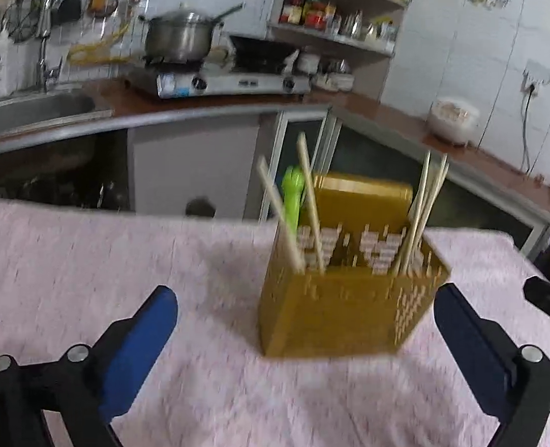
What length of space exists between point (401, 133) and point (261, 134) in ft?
1.886

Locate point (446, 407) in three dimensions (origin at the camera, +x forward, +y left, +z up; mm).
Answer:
(261, -178, -205)

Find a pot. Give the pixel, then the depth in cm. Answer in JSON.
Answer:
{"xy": [177, 34], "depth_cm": 87.7}

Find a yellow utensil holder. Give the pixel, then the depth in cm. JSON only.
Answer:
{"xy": [350, 304], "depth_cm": 25.6}

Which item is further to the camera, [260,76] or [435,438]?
[260,76]

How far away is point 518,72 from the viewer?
3.601ft

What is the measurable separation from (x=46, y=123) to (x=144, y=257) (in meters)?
0.566

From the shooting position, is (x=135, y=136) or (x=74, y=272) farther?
(x=135, y=136)

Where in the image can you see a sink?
(30, 116)

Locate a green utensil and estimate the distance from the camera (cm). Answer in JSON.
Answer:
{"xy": [293, 197], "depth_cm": 26.8}

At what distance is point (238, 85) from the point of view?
1030mm

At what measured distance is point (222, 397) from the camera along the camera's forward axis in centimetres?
25.1

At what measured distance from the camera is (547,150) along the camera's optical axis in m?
1.116

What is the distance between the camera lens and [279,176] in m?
1.380

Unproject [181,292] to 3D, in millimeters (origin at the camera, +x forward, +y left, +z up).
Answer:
(339, 106, -78)

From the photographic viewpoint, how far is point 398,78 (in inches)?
62.98

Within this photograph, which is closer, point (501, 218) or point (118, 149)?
point (118, 149)

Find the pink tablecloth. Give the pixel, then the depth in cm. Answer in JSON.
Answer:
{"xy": [50, 284], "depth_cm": 29.1}

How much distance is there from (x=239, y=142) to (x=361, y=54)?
1.129m

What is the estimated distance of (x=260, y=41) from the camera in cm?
113.2

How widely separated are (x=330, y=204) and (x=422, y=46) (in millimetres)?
1690

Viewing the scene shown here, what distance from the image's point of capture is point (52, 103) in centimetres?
76.8
